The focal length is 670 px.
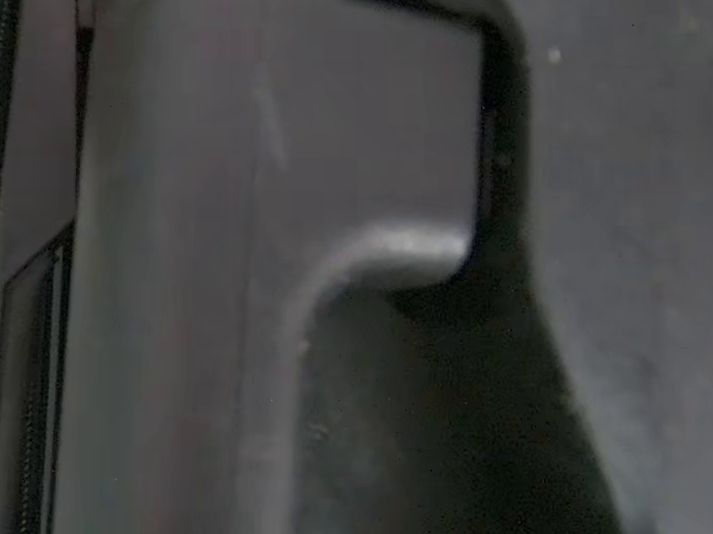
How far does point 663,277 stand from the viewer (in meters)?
0.081

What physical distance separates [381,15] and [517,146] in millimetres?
18

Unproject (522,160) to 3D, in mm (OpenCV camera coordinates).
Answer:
(15, -10, 77)

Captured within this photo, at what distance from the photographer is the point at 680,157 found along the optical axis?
0.083 m

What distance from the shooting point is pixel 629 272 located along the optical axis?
0.080m

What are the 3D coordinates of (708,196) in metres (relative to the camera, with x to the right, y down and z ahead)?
(0.033, -0.007, 0.084)

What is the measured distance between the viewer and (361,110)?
0.070 metres

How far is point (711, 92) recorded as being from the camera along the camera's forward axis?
8.4cm

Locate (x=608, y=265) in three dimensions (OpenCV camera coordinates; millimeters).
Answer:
(23, 0, 79)

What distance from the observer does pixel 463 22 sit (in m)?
0.077

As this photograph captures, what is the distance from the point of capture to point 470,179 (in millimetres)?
75

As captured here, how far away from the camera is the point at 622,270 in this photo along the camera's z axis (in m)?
0.079

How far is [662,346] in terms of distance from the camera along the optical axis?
0.081 metres
